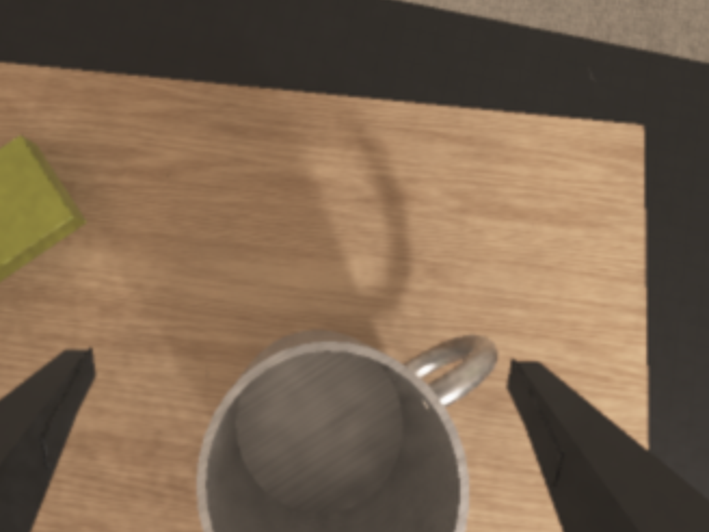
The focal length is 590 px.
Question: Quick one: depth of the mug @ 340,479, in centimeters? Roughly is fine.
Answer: 31 centimetres.

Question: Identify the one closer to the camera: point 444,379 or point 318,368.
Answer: Point 444,379.

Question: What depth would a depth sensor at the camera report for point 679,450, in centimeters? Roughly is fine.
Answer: 33 centimetres.

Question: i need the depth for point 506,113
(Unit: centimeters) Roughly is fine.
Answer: 33 centimetres.

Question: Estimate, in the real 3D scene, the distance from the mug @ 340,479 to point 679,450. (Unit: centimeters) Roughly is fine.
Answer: 17 centimetres.

